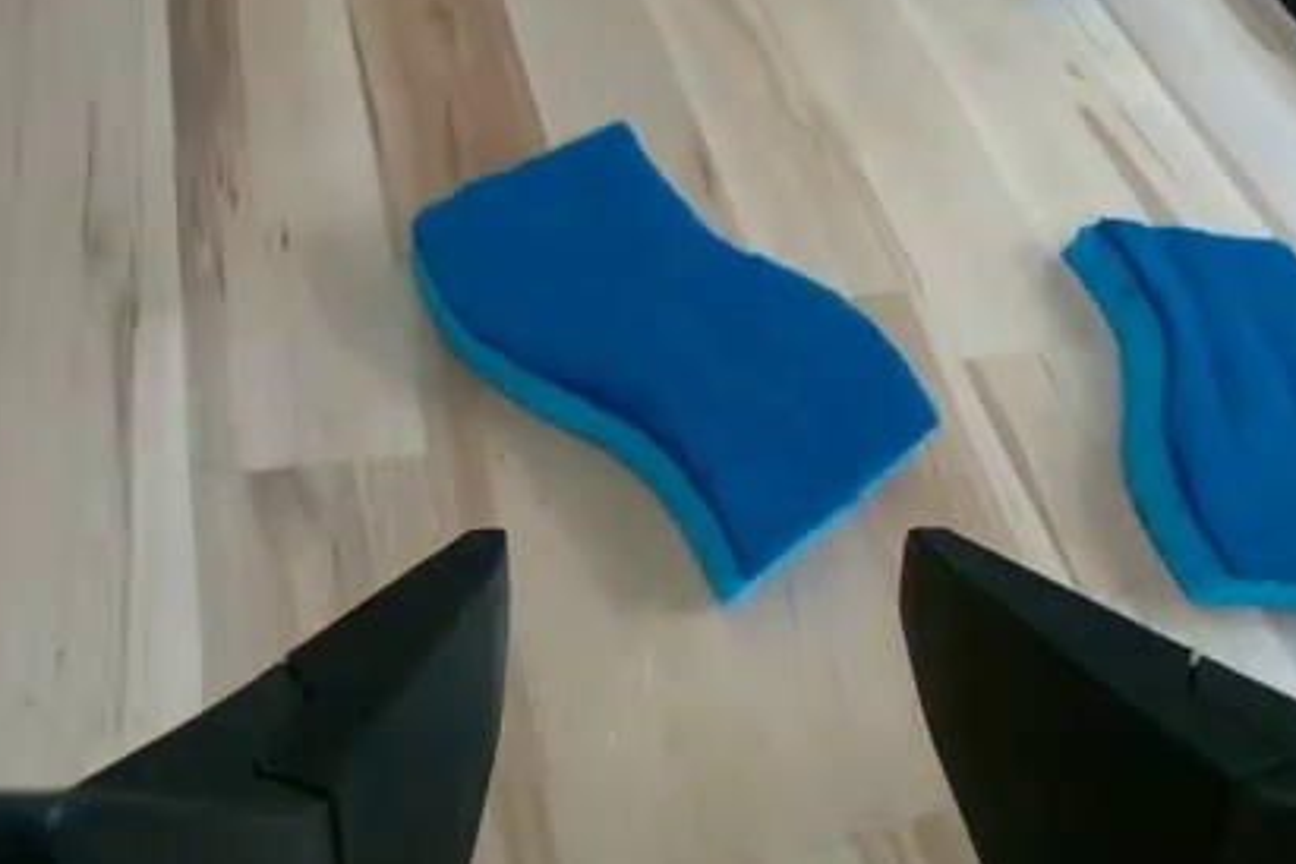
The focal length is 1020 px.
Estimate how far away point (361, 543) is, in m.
0.187
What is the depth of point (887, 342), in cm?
22.4
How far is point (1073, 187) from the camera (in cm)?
30.0
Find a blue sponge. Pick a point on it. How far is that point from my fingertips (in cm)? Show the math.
Where the fingertips would meet: at (724, 566), depth ≈ 10.9 cm
Blue sponge: at (679, 348), depth ≈ 21.1 cm
Forward = object depth - fingertip depth = 21.1 - 10.9 = 10.2 cm
Right of the fingertips ≈ 0.1 cm
Down from the fingertips ≈ -2.8 cm
Straight-line distance = √(forward² + right² + down²) = √(10.2² + 0.1² + (-2.8)²) = 10.6 cm
